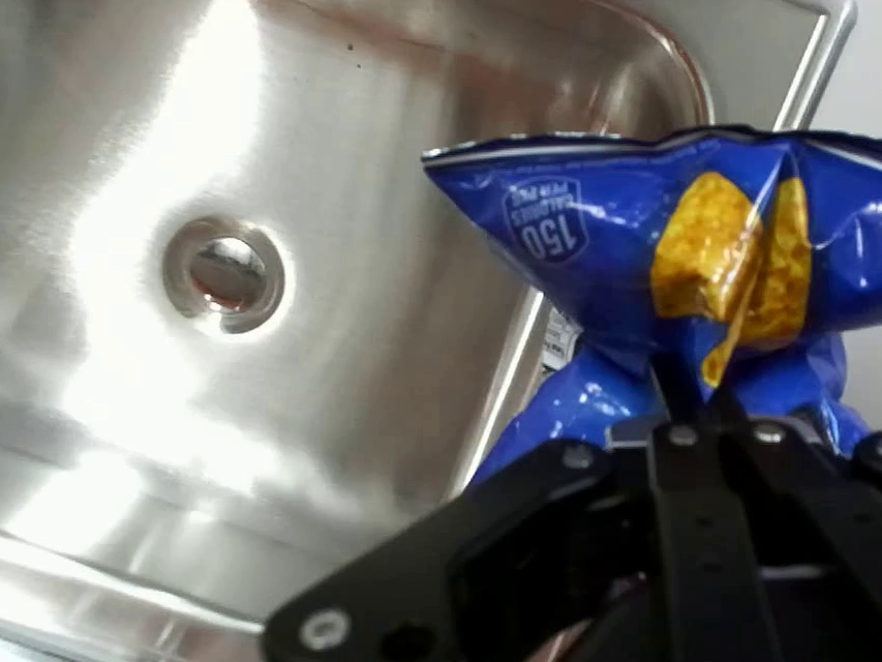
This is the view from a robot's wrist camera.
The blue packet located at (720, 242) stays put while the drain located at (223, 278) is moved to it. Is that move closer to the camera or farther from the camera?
closer
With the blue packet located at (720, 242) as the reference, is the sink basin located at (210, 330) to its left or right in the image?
left
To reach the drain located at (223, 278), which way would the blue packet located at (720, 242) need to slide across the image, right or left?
left
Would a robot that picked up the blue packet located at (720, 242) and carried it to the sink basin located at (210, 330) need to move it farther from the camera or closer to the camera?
farther
